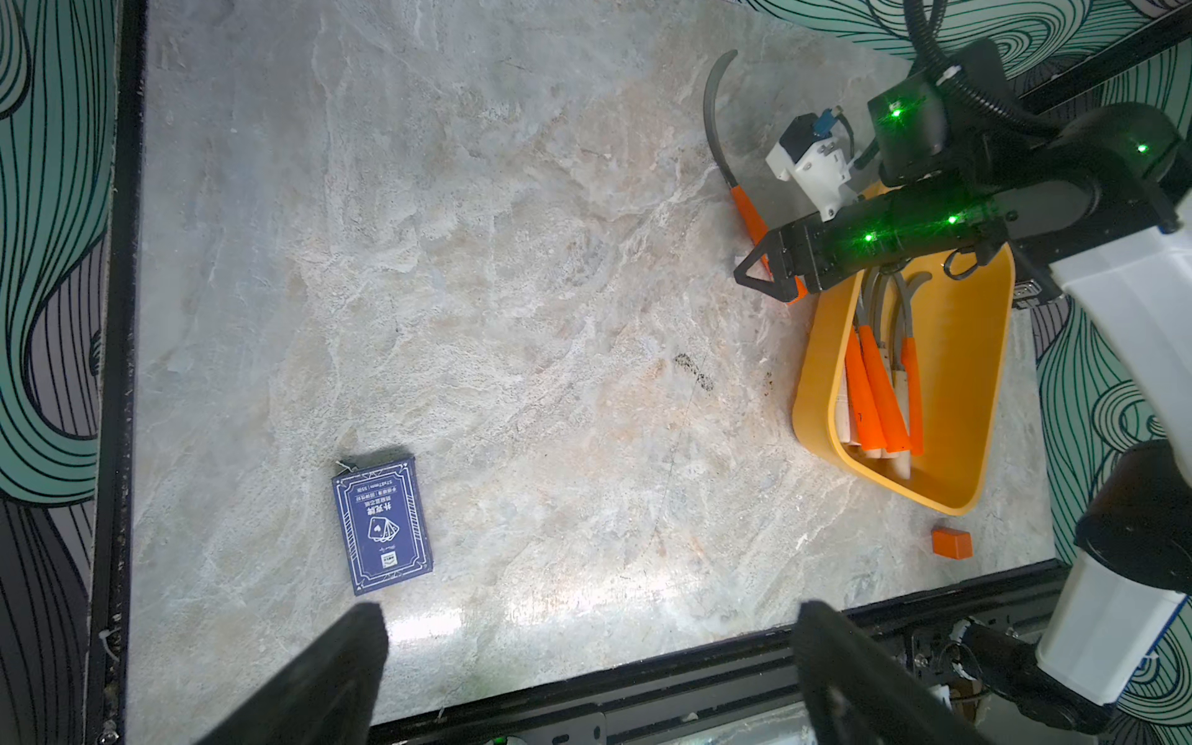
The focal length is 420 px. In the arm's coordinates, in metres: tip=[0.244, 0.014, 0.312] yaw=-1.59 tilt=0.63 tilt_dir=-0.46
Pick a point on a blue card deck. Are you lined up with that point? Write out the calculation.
Blue card deck: pixel (379, 500)
Where the gripper would land if lowered vertically: (490, 471)
Error right in the picture: about -0.090 m
Error up in the picture: about -0.017 m
Picture right, in the arm's axes = (cos(yaw), sin(yaw)) = (cos(-1.59), sin(-1.59)) = (-0.019, -1.000)
Picture up, in the arm's axes = (-sin(yaw), cos(yaw)) = (1.000, -0.019)
Move = error right * picture right + error up * picture up = -0.090 * (-0.019, -1.000) + (-0.017) * (1.000, -0.019) = (-0.015, 0.090) m
Target = tip + move = (0.244, 0.014) + (-0.015, 0.090) = (0.229, 0.104) m
Distance to move = sqrt((-0.015)^2 + 0.090^2) = 0.091 m
Lined up (within 0.02 m)? 0.091 >= 0.02, so no
